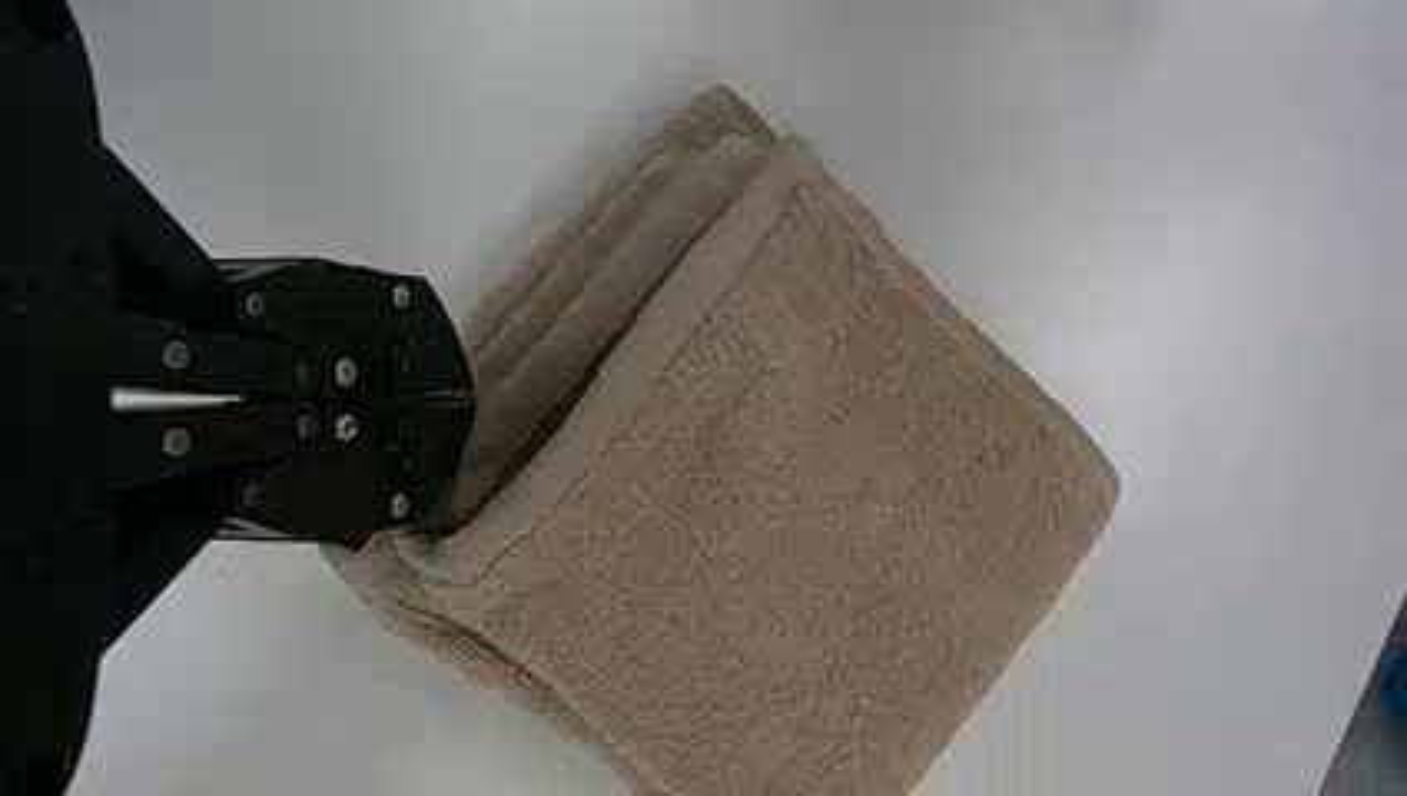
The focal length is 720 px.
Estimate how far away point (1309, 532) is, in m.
0.330
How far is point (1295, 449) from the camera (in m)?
0.331
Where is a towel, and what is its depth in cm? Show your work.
Location: (798, 482)
Endpoints: (485, 300), (992, 680)
Size in pixels = √((992 − 485)² + (680 − 300)²) = 634 px
Real size ≈ 22.7 cm
Depth = focal length × real size ÷ size in pixels = 720 × 22.7 ÷ 634 = 25.8 cm
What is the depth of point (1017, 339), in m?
0.294
